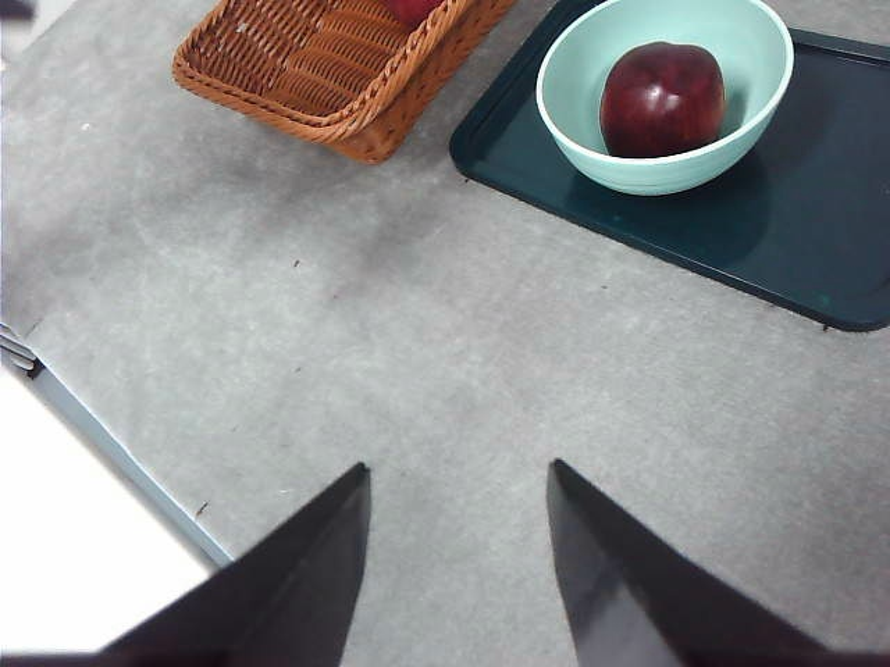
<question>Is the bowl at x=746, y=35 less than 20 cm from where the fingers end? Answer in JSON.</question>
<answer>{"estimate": false}</answer>
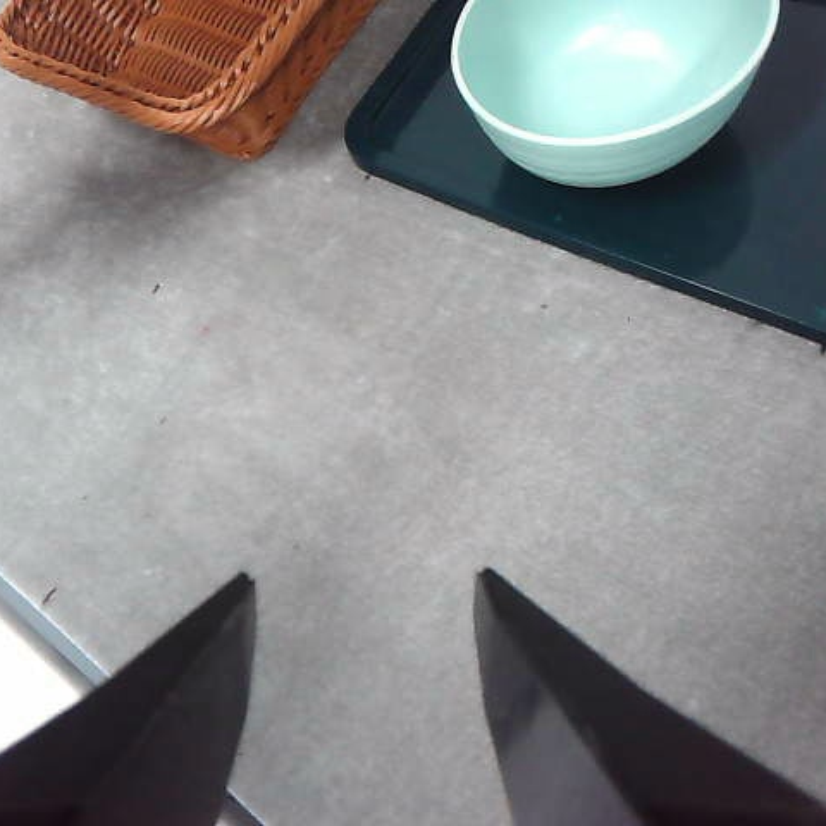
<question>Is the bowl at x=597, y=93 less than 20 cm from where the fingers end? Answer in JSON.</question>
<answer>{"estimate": false}</answer>
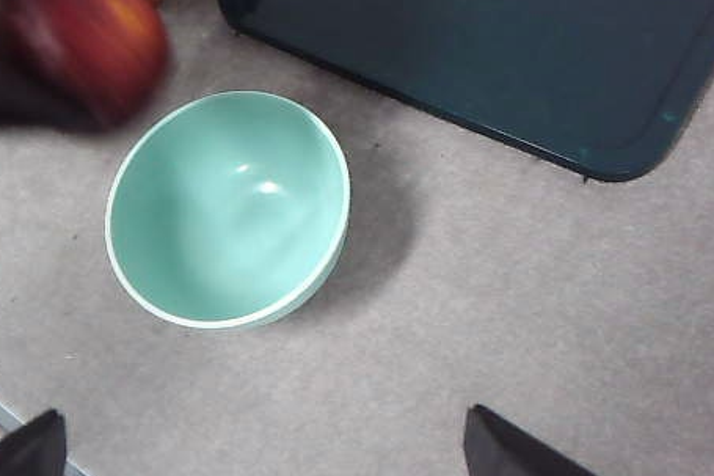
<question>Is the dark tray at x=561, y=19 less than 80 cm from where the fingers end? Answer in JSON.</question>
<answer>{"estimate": true}</answer>
